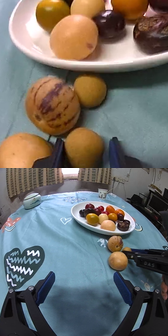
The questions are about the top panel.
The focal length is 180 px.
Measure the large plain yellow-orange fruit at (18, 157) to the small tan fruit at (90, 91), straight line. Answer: 68mm
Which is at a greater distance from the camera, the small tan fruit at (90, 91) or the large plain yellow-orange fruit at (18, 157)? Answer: The small tan fruit
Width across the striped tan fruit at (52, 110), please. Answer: 40mm
